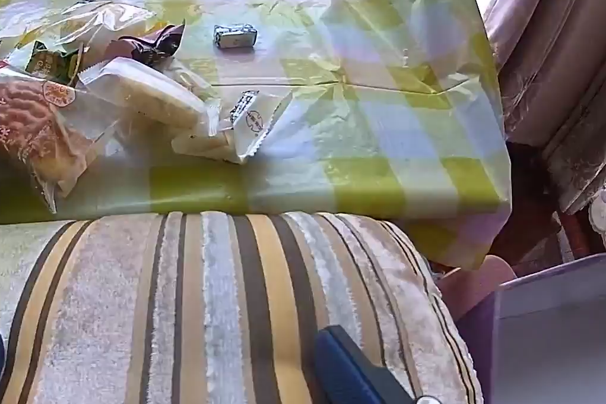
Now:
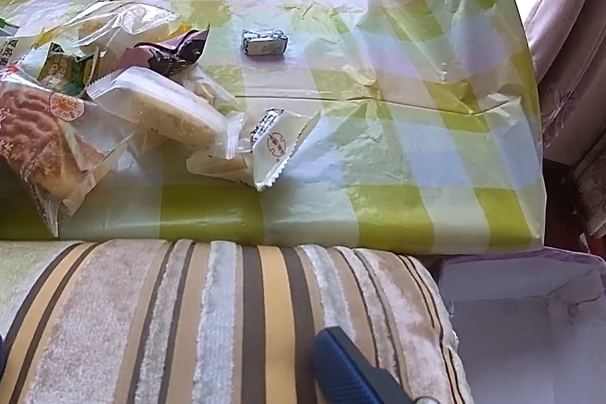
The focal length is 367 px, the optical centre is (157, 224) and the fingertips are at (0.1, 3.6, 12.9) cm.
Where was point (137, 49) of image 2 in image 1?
[121, 41]
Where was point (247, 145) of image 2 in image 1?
[228, 124]
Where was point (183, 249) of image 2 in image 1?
[176, 217]
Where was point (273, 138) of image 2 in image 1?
[251, 115]
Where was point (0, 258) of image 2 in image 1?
[0, 237]
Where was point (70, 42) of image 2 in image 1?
[53, 40]
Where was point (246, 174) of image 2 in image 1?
[227, 151]
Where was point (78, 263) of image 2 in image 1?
[79, 235]
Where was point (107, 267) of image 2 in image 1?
[108, 235]
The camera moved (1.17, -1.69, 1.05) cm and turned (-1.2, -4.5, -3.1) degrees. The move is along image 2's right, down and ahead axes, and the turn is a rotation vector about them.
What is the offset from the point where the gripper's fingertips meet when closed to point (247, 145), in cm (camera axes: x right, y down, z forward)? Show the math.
In image 1: (228, 124)
Lens distortion: too large to triangulate
Depth by eye ≈ 18.7 cm
Right of the camera ≈ 4.8 cm
Down from the camera ≈ -4.2 cm
From the fingertips = (right, down, depth) - fingertips = (4.8, -4.2, 18.7) - (0.1, 3.6, 12.9) = (4.7, -7.8, 5.8) cm
Would the fingertips close on that exact spot? no
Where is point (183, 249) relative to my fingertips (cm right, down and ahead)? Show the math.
In image 1: (176, 217)
Lens distortion: small
Without the rotation = (176, 217) rotated by (1.2, 4.5, 3.1) degrees = (206, 211)
Disparity in y = 211 - 249 = -38 px
Pixels from centre = 211 - 224 = -13 px
Depth = (focal length · move down - pixels from centre · move ahead) / disparity = (367 · (-1.69) - (-13) · 1.05) / (-38) = (-620.23 - (-13.65)) / (-38) = -606.58 / (-38) = 16.0 cm
Right of the camera = (x - centre x) · depth / focal length = (183 - 157) · 16.0 / 367 = 1.1 cm
Down from the camera = (y - centre y) · depth / focal length = (249 - 224) · 16.0 / 367 = 1.1 cm
From the fingertips = (right, down, depth) - fingertips = (1.1, 1.1, 16.0) - (0.1, 3.6, 12.9) = (1.0, -2.5, 3.1) cm
Would the fingertips close on that exact spot? no
